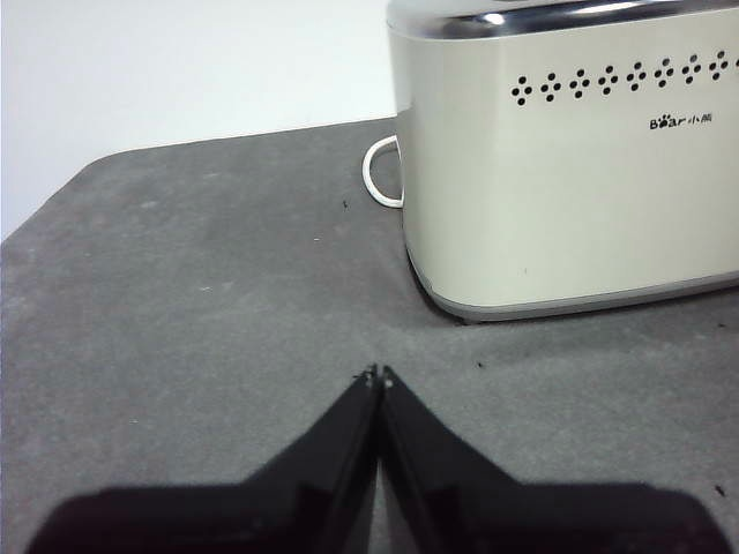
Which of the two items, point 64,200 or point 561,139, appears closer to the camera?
point 561,139

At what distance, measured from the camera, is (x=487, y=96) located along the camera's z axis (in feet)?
0.796

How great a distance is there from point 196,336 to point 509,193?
0.226 m

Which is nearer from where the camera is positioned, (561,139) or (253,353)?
(561,139)

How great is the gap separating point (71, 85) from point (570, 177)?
0.691 m

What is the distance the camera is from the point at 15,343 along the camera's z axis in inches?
14.68

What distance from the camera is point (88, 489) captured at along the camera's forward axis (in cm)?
26.1

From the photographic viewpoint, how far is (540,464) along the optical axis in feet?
0.802

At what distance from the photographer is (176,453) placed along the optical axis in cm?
27.5

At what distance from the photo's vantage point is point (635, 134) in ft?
0.840

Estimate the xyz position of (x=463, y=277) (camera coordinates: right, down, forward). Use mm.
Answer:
(50, 0, 304)

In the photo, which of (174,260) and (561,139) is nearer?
(561,139)

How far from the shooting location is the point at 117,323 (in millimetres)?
379

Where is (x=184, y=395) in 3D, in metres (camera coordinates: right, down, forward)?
(-0.114, 0.069, 0.310)

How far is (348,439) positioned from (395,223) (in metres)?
0.380

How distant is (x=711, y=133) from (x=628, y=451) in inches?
6.33

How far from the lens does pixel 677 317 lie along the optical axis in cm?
31.9
